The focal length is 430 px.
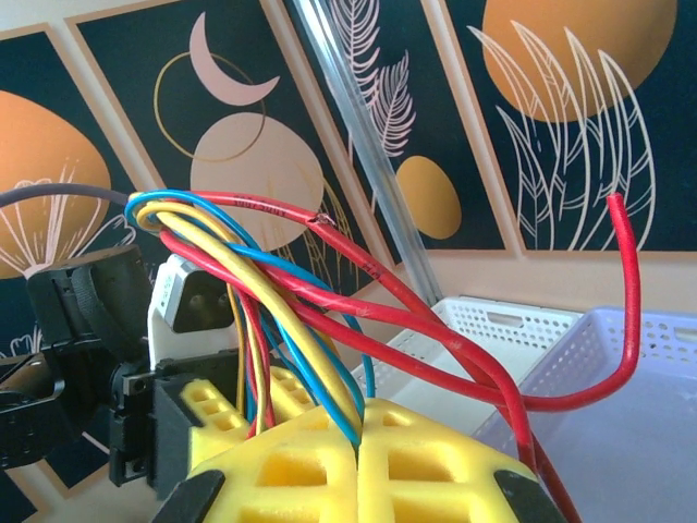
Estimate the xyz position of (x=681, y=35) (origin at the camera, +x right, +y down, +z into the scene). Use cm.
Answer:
(34.0, -23.6, 43.7)

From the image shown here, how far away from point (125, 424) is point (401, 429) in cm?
20.3

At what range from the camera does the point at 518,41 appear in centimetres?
56.4

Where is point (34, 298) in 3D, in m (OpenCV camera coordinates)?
(-0.206, 0.021, 0.279)

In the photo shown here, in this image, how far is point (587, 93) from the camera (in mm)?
531

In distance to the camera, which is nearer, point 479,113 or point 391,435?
point 391,435

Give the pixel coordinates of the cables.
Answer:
(327,294)

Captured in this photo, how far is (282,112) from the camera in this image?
0.807 m

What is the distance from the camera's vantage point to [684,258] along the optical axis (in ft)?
1.768

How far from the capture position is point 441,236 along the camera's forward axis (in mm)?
885

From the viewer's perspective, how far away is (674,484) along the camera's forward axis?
0.400m

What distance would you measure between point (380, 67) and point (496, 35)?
0.814ft

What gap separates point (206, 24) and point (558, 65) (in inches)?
22.19

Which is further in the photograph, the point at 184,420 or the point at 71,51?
the point at 71,51

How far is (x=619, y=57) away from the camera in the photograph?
0.487 m

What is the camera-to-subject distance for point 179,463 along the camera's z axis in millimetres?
205

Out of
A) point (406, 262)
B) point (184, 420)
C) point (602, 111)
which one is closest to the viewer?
point (184, 420)

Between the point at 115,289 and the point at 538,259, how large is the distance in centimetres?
64.6
